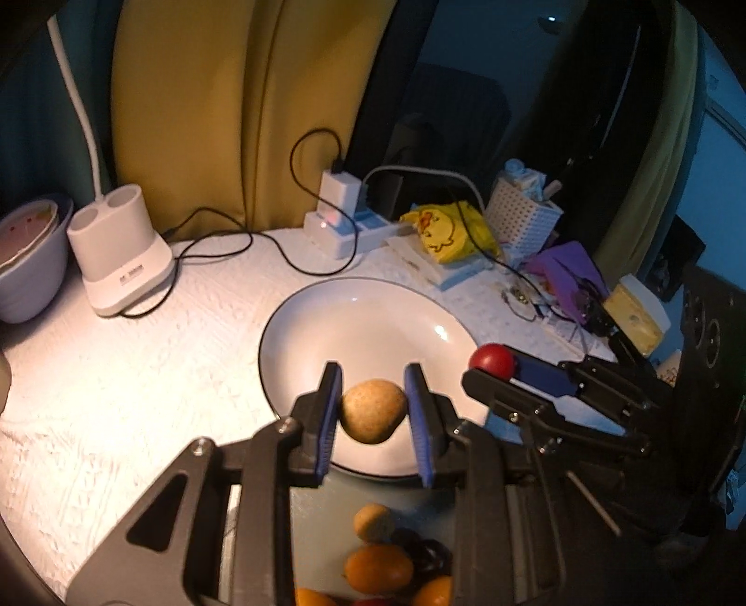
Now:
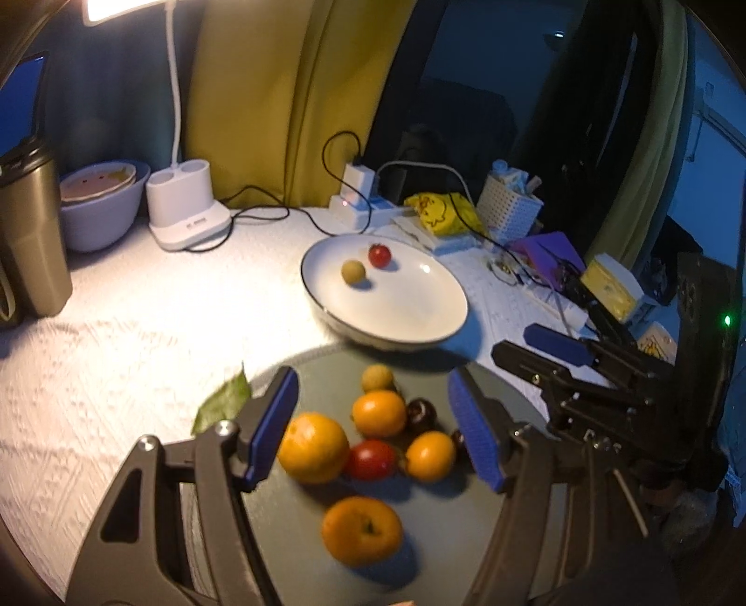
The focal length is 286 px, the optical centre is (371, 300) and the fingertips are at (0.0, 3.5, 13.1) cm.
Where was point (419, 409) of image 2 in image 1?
[428, 557]
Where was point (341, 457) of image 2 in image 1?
out of view
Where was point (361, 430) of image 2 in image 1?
[358, 589]
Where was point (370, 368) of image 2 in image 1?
[364, 508]
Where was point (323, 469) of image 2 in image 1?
out of view
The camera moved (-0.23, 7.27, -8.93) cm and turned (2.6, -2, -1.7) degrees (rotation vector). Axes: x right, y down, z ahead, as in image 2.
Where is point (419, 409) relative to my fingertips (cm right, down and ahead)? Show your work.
Same point in image 1: (428, 557)
Lens distortion: too large to triangulate
Depth ≈ 19.0 cm
Right of the camera ≈ 3.4 cm
Down from the camera ≈ 7.6 cm
From the fingertips = (right, down, depth) - fingertips = (3.4, 7.6, 19.0) - (0.0, 3.5, 13.1) = (3.4, 4.1, 5.9) cm
If I closed now, would that point be between the fingertips? no
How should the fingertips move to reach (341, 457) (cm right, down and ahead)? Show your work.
Same point in image 1: out of view, so can't triangulate
Depth ≈ 14.1 cm
Right of the camera ≈ -1.7 cm
Down from the camera ≈ 8.7 cm
From the fingertips = (right, down, depth) - fingertips = (-1.7, 8.7, 14.1) - (0.0, 3.5, 13.1) = (-1.7, 5.2, 1.0) cm
If I closed now, would that point be between the fingertips? no
